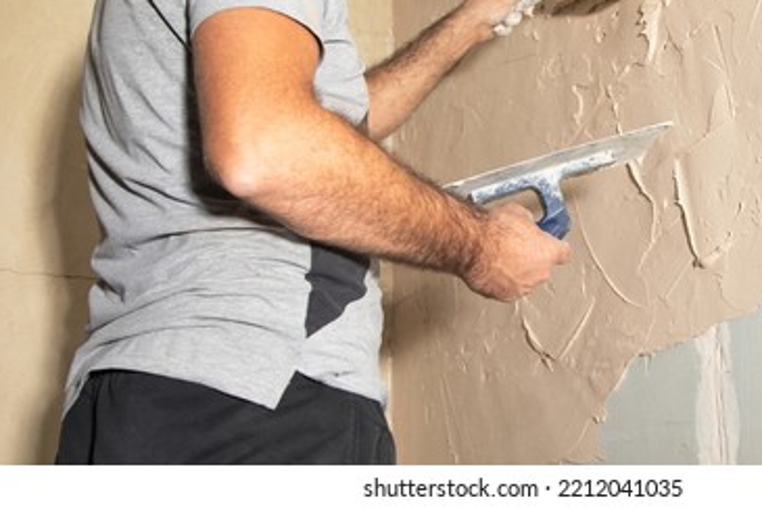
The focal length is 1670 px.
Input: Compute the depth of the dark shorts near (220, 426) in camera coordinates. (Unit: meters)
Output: 1.886
